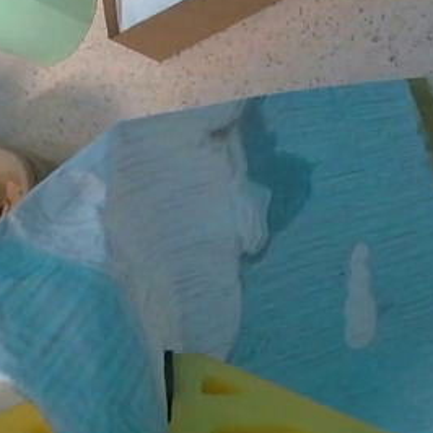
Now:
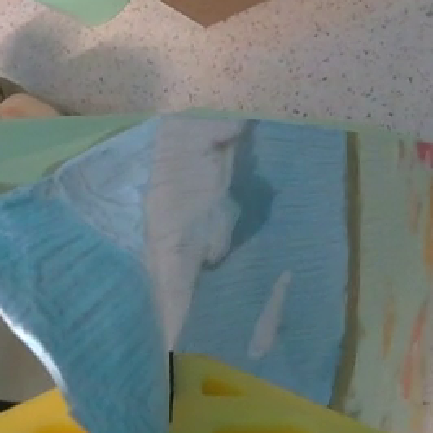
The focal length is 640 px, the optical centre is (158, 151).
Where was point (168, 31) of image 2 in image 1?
[124, 68]
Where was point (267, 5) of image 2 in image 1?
[219, 38]
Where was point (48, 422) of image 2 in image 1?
on the gripper
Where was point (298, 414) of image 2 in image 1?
on the gripper
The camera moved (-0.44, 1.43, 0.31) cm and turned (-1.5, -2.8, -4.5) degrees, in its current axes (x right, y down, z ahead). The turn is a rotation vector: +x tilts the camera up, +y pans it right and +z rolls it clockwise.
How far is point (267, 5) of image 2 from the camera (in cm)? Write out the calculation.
Match in image 1: (219, 38)
Lens distortion: small
With the camera's turn undone = (219, 38) rotated by (1.5, 2.8, 4.5) degrees = (261, 26)
Shift in y = 26 - 5 = 21 px
Pixels from centre = 26 - 151 = -125 px
Depth = (focal length * move down - pixels from centre * move ahead) / shift = (640 * 1.43 - (-125) * 0.31) / 21 = (915.2 - (-38.75)) / 21 = 953.95 / 21 = 45.4 cm
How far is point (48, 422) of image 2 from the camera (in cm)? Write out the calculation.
Match in image 1: it moves with the camera, so can't triangulate
Depth by eye ≈ 7.0 cm
